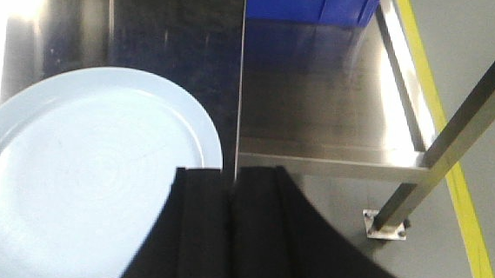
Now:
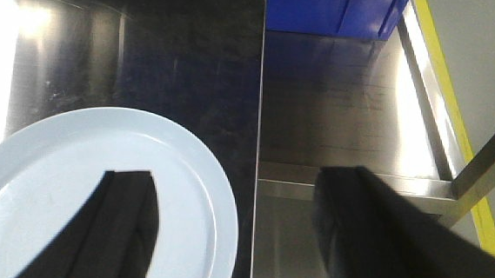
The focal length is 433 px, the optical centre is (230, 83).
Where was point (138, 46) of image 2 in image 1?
[131, 20]
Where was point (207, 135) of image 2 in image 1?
[194, 93]
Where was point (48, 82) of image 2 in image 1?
[51, 50]
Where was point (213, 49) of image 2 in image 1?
[199, 21]
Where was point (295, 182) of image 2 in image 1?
[280, 157]
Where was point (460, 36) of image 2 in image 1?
[438, 25]
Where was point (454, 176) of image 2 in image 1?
[427, 148]
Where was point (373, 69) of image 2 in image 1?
[353, 54]
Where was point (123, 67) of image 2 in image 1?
[118, 38]
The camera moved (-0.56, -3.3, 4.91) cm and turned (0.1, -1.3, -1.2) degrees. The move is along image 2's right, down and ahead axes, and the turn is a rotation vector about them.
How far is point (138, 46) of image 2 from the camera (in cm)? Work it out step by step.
Same point in image 1: (131, 20)
Lens distortion: small
Corrected for the turn = (131, 20) rotated by (-0.1, 1.3, 1.2) degrees = (143, 19)
Disparity in y = 19 - 46 = -27 px
Pixels from centre = 19 - 83 = -64 px
Depth = (focal length * move down - pixels from centre * move ahead) / disparity = (433 * (-3.3) - (-64) * 4.91) / (-27) = (-1428.9 - (-314.24)) / (-27) = -1114.66 / (-27) = 41.3 cm
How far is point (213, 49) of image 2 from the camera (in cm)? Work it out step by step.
Same point in image 1: (199, 21)
Lens distortion: small
Corrected for the turn = (199, 21) rotated by (-0.1, 1.3, 1.2) degrees = (210, 21)
Disparity in y = 21 - 49 = -28 px
Pixels from centre = 21 - 83 = -62 px
Depth = (focal length * move down - pixels from centre * move ahead) / disparity = (433 * (-3.3) - (-62) * 4.91) / (-28) = (-1428.9 - (-304.42)) / (-28) = -1124.48 / (-28) = 40.2 cm
